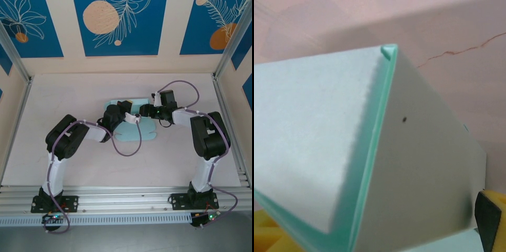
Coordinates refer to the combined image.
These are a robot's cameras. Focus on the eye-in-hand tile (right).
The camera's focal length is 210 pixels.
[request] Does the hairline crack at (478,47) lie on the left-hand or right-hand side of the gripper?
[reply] right
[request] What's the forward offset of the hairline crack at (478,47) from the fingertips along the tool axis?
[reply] 79 millimetres
